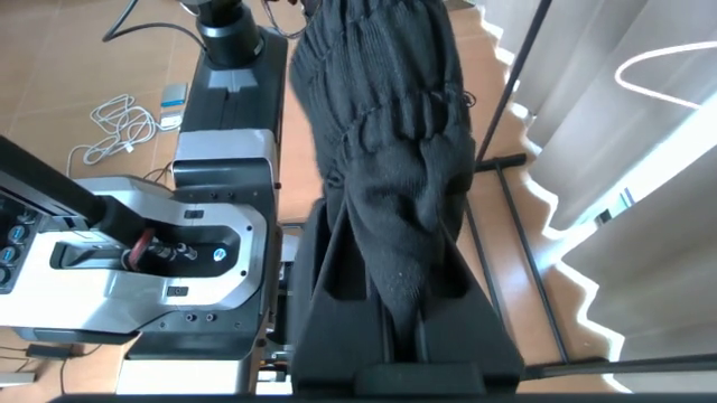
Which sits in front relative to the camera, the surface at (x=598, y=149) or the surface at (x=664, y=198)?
The surface at (x=664, y=198).
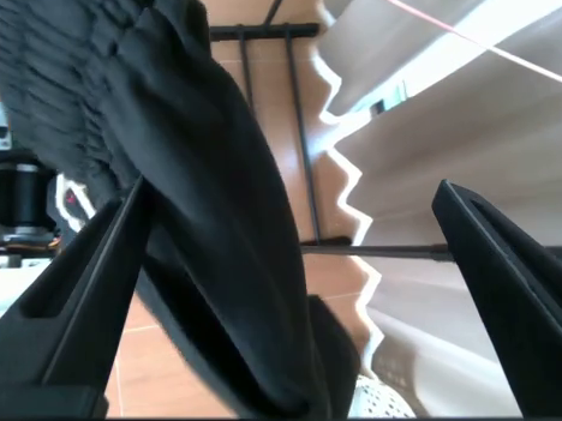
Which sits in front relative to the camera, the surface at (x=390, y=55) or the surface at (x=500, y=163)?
The surface at (x=500, y=163).
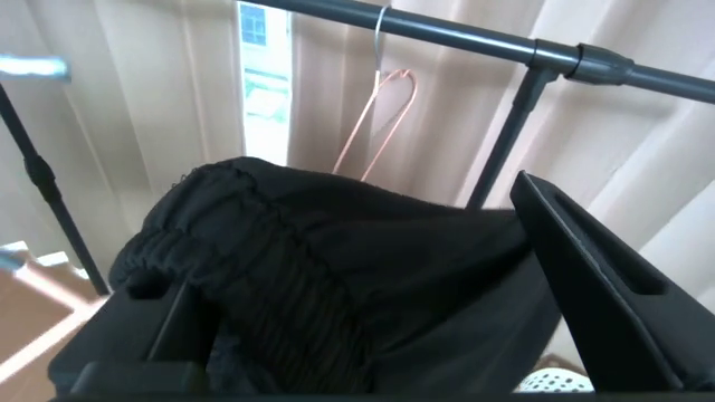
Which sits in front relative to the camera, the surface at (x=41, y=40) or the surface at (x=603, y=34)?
The surface at (x=603, y=34).
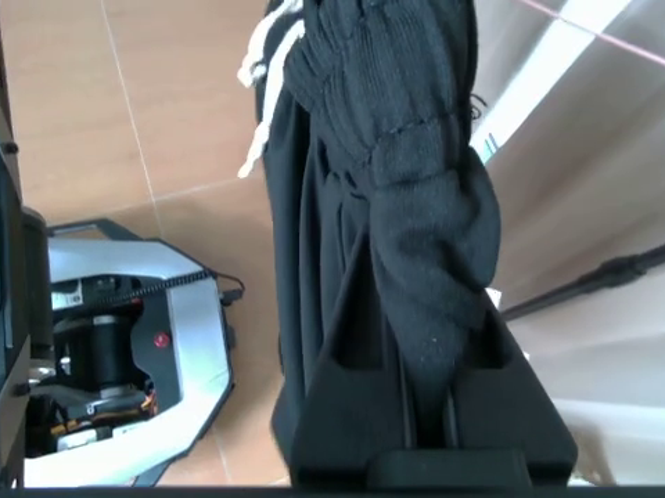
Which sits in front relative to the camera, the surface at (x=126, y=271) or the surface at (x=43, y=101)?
The surface at (x=126, y=271).
